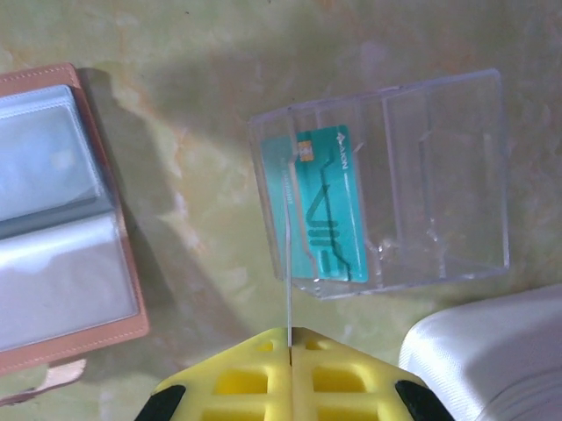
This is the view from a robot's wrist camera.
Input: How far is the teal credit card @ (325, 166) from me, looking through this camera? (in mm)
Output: Approximately 182 mm.
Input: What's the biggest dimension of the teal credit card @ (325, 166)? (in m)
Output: Approximately 0.085 m.
